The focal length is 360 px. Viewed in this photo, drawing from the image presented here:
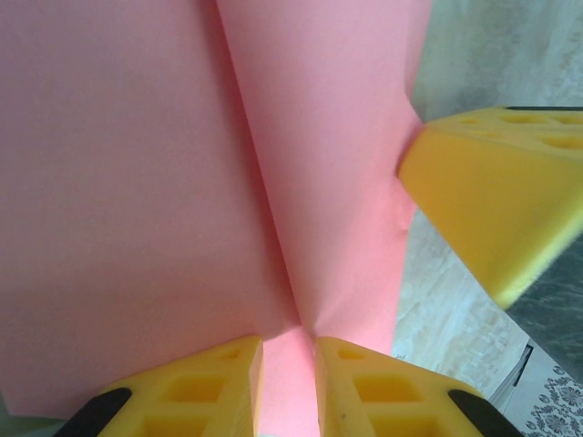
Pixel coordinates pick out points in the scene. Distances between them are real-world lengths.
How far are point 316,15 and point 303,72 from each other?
1.0 cm

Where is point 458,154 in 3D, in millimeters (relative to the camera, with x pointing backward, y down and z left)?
(-76, -14, -37)

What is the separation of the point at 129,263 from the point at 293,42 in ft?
0.161

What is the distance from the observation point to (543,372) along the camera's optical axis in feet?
1.883

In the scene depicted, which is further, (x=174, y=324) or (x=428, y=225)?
(x=428, y=225)

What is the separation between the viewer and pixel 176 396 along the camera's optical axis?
0.229ft

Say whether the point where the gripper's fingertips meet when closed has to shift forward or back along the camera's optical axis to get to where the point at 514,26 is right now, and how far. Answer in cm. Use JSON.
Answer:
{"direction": "forward", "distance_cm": 3.5}

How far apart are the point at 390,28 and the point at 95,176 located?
0.072 m

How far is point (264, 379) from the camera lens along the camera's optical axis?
10.2cm

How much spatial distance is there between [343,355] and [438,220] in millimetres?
37

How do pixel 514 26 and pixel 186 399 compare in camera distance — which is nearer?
pixel 186 399

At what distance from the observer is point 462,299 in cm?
20.7

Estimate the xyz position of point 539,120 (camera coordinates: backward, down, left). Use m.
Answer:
(-0.087, -0.025, -0.062)

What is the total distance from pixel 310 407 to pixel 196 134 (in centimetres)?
10.4

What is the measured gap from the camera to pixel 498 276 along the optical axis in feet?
0.218

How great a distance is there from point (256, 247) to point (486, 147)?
0.169 feet

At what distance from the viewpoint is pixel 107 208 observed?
0.056 meters

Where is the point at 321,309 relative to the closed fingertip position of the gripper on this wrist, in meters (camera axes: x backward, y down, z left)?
(-0.011, -0.009, -0.010)

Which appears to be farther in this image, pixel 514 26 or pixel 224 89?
pixel 514 26

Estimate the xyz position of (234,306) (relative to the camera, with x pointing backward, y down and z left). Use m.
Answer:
(-0.083, 0.020, 0.012)

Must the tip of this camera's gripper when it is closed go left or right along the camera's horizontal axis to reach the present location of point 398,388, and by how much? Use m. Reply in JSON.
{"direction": "right", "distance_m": 0.022}

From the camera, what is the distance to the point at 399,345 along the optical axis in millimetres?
163

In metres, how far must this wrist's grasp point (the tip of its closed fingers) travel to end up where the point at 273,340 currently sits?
0.006

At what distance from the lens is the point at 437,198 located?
0.080m

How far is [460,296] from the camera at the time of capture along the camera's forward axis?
20.1 centimetres
